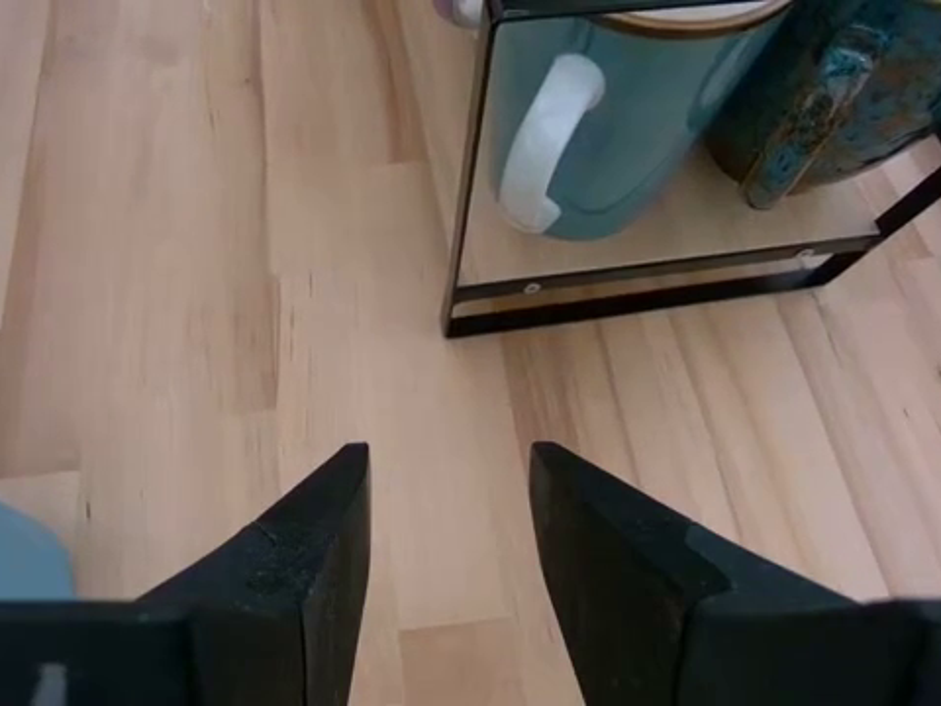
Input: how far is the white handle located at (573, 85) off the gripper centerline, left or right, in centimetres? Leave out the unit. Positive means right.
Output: +4.3
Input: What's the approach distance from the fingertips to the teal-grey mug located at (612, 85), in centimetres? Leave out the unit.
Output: 12.2
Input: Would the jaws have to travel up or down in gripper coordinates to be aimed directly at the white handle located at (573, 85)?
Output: up
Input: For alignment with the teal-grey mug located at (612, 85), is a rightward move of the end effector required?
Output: Yes.
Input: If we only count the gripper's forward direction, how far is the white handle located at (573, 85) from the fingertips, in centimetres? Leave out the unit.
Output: 11.5
